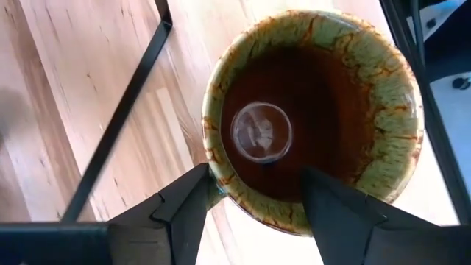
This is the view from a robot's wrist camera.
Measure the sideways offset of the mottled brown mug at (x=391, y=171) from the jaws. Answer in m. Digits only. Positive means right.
0.060
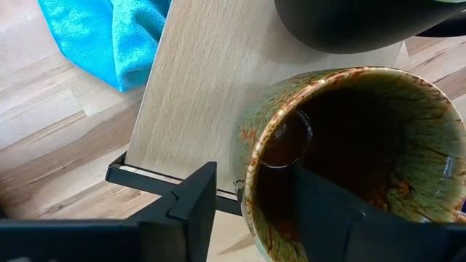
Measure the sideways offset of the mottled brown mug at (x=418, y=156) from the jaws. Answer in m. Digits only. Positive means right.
0.068
